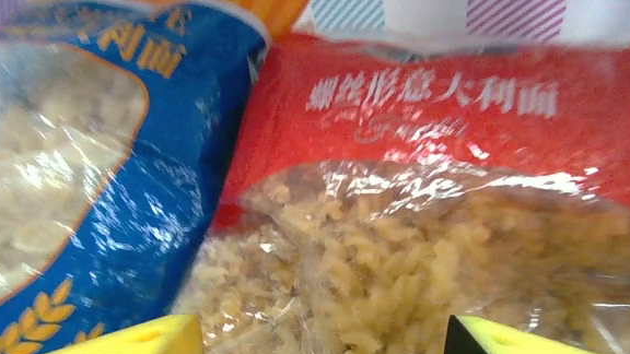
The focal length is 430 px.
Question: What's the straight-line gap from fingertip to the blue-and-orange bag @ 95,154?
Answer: ~12.1 centimeters

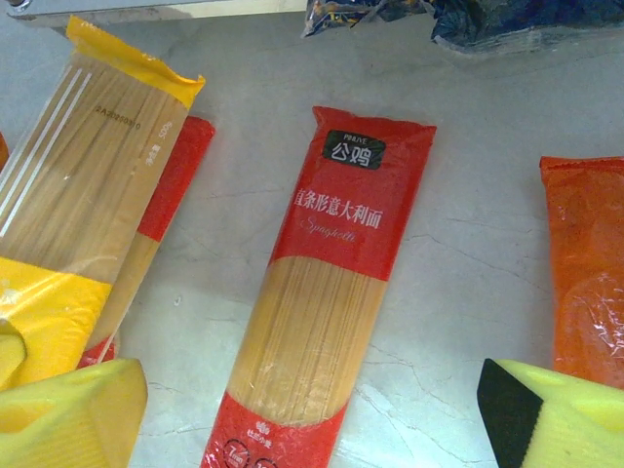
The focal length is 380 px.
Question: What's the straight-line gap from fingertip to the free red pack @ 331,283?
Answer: ~15.2 centimeters

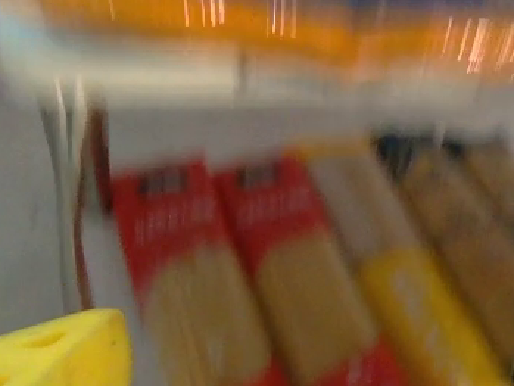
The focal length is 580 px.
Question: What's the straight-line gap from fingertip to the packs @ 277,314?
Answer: ~32.9 centimeters

